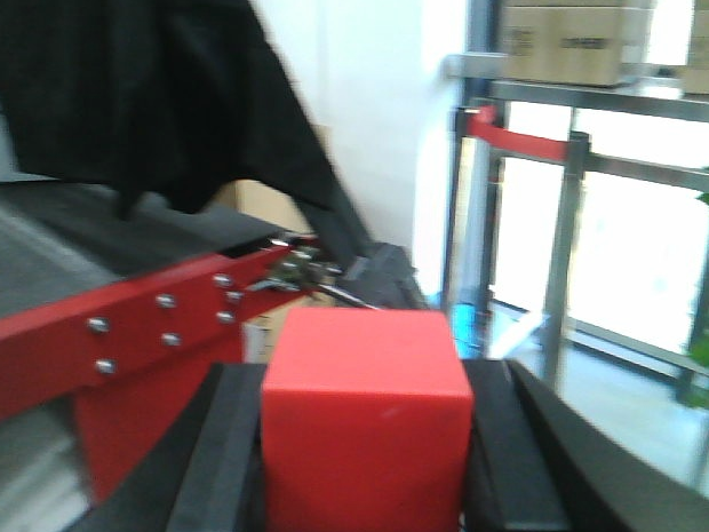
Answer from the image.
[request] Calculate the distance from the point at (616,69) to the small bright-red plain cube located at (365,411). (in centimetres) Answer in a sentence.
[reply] The actual distance between the point at (616,69) and the small bright-red plain cube located at (365,411) is close to 129.6cm.
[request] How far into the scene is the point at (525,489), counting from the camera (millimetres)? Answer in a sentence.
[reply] Along the camera's viewing axis, the point at (525,489) is 77mm out.
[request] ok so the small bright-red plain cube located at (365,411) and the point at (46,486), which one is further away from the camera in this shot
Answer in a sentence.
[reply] Of the small bright-red plain cube located at (365,411) and the point at (46,486), the more distant from the viewpoint is the point at (46,486).
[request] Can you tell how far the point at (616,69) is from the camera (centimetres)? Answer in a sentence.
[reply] The z-distance from the camera to the point at (616,69) is 117.5cm.
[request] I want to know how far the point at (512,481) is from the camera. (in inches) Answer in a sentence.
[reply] The distance from the camera to the point at (512,481) is 3.0in.
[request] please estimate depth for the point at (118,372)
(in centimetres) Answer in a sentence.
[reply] The point at (118,372) is at a depth of 69.3cm.
